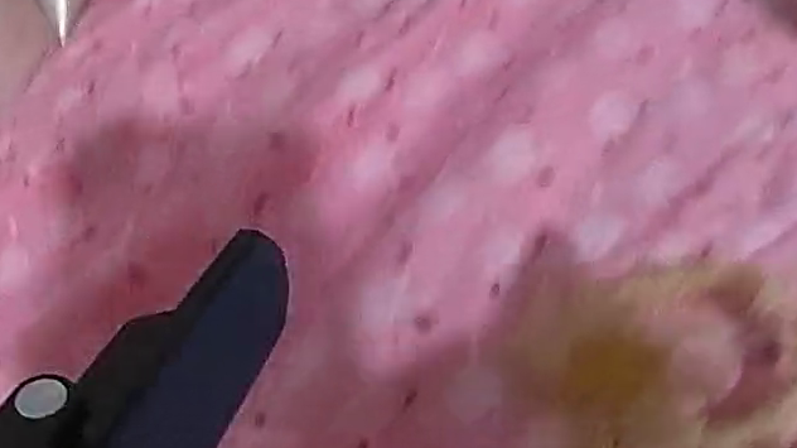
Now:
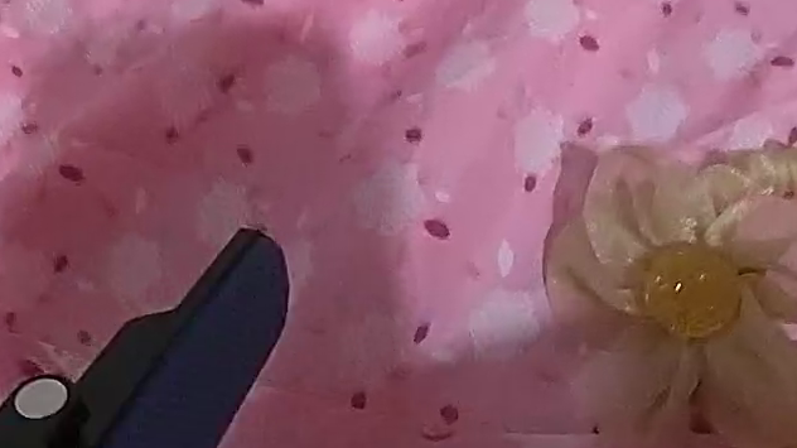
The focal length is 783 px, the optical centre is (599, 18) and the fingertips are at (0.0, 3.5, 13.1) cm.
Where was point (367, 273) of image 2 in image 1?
[371, 354]
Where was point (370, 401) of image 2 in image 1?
out of view
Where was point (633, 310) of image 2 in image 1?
[567, 384]
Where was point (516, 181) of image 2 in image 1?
[484, 287]
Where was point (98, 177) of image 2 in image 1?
[158, 280]
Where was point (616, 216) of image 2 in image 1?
[559, 314]
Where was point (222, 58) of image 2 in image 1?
[252, 184]
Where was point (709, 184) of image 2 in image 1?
[631, 290]
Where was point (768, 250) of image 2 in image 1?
[674, 341]
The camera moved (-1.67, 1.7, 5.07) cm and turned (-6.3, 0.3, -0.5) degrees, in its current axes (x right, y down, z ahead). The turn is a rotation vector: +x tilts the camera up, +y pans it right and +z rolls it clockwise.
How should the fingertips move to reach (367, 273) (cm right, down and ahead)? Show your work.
In image 1: (371, 354)
Lens distortion: too large to triangulate
Depth ≈ 15.2 cm
Right of the camera ≈ -4.8 cm
Down from the camera ≈ 5.3 cm
From the fingertips = (right, down, depth) - fingertips = (-4.8, 5.3, 15.2) - (0.0, 3.5, 13.1) = (-4.8, 1.8, 2.1) cm
Between the fingers? no
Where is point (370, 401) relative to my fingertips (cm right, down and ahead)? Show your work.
In image 1: out of view, so can't triangulate
Depth ≈ 13.9 cm
Right of the camera ≈ -4.6 cm
Down from the camera ≈ 7.7 cm
From the fingertips = (right, down, depth) - fingertips = (-4.6, 7.7, 13.9) - (0.0, 3.5, 13.1) = (-4.6, 4.2, 0.8) cm
Between the fingers? no
